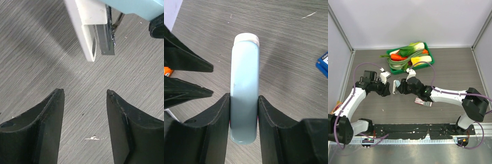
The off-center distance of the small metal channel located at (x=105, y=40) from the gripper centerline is 1.8 cm to the right.
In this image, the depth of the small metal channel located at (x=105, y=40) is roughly 14.7 cm.
